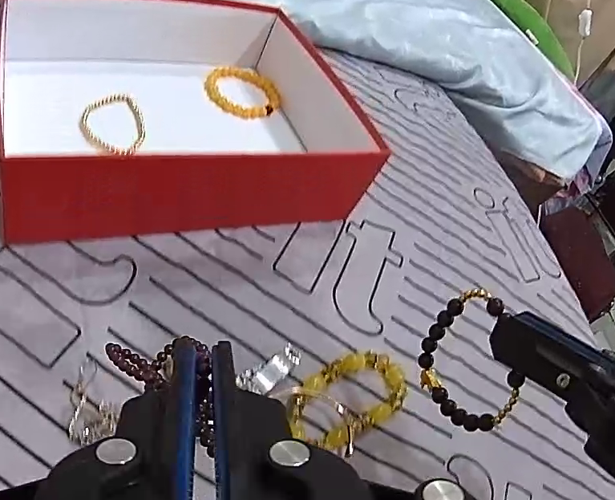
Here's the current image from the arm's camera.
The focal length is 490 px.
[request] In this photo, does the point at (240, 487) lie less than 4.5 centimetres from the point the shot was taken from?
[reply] Nope
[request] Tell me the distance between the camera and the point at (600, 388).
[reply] 13.6 centimetres
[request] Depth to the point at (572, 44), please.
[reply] 124.0 centimetres
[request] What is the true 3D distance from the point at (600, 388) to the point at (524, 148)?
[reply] 60.7 centimetres
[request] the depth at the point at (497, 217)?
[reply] 44.6 centimetres
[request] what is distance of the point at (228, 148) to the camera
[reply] 34.6 centimetres
